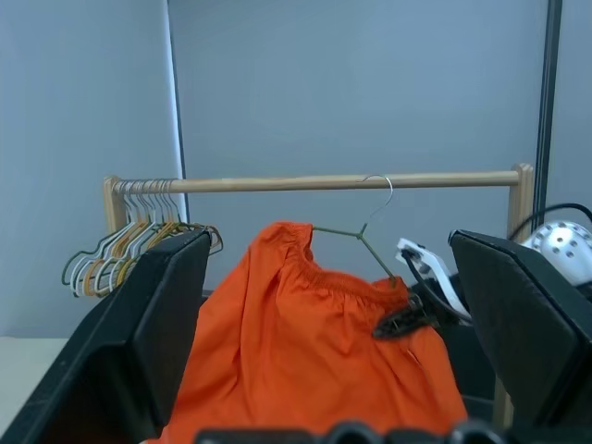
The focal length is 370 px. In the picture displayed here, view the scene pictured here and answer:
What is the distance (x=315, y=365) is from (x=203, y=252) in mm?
376

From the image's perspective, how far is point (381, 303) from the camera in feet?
1.485

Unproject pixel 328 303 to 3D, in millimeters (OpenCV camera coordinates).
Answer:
(46, 101, 453)

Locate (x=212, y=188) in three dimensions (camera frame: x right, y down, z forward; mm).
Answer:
(-154, -67, 713)

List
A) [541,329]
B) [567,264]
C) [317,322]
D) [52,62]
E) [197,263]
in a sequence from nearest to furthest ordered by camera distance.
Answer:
[541,329], [197,263], [567,264], [317,322], [52,62]

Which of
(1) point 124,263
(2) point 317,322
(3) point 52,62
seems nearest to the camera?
(2) point 317,322

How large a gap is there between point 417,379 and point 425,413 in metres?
0.035

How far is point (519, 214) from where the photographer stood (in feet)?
1.999

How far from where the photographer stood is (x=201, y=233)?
9.9 centimetres

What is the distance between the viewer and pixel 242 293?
46.3 cm

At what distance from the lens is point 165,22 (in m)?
1.332

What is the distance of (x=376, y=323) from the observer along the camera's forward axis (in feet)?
1.438

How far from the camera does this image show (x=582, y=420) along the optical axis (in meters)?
0.061

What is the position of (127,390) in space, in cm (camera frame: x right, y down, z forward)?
(-3.0, 3.1, 6.7)

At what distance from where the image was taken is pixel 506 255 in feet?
0.265

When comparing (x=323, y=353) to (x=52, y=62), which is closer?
(x=323, y=353)

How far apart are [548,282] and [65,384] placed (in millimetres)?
88

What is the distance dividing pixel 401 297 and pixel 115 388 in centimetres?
41.8

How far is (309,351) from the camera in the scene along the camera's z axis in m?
0.434

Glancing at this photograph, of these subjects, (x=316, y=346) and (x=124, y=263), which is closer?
(x=316, y=346)

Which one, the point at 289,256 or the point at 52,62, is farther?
the point at 52,62

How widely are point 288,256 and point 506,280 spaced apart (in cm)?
40.1

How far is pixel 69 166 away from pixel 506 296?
3.368ft
